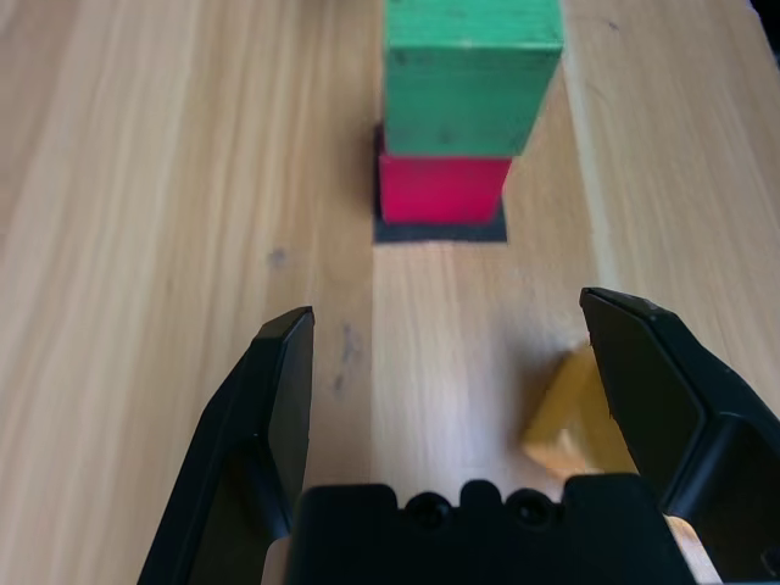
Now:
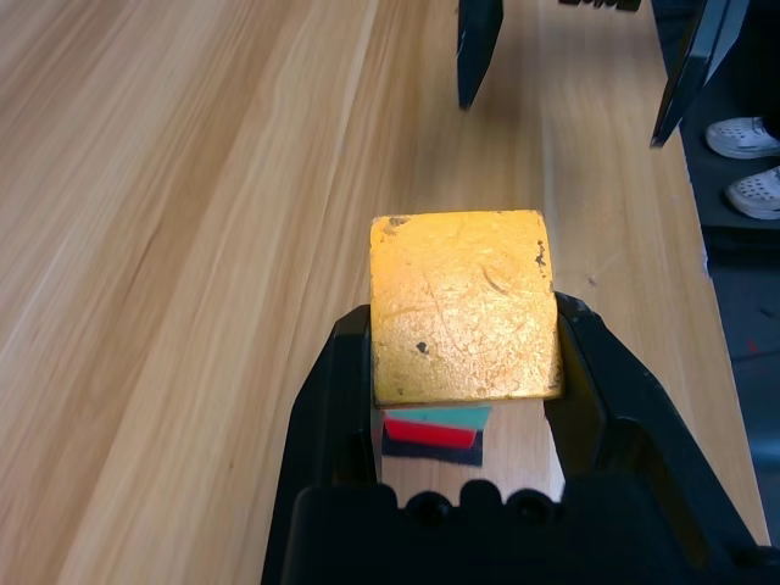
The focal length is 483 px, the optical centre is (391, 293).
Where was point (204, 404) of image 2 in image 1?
[122, 211]
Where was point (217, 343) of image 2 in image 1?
[131, 136]
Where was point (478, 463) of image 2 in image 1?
[502, 238]
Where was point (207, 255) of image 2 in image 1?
[100, 33]
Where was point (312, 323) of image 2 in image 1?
[260, 101]
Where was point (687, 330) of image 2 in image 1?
[735, 68]
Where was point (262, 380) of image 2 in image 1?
[201, 174]
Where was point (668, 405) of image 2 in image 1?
on the gripper
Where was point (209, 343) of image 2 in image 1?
[118, 138]
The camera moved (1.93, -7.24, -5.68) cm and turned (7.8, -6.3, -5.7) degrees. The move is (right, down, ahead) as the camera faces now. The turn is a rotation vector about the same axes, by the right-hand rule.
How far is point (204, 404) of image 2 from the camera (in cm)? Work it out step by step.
In image 1: (122, 211)
Lens distortion: small
With the camera's turn undone = (122, 211) rotated by (-7.8, 6.3, 5.7) degrees = (197, 258)
Shift in y = 258 - 404 = -146 px
Pixels from centre = 258 - 293 = -35 px
Depth = (focal length · move down - pixels from centre · move ahead) / shift = (483 · (-7.24) - (-35) · (-5.68)) / (-146) = (-3496.92 - 198.8) / (-146) = -3695.72 / (-146) = 25.3 cm
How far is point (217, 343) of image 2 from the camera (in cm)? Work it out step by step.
In image 1: (131, 136)
Lens distortion: small
With the camera's turn undone = (131, 136) rotated by (-7.8, 6.3, 5.7) degrees = (216, 191)
Shift in y = 191 - 343 = -152 px
Pixels from centre = 191 - 293 = -102 px
Depth = (focal length · move down - pixels from centre · move ahead) / shift = (483 · (-7.24) - (-102) · (-5.68)) / (-152) = (-3496.92 - 579.36) / (-152) = -4076.28 / (-152) = 26.8 cm
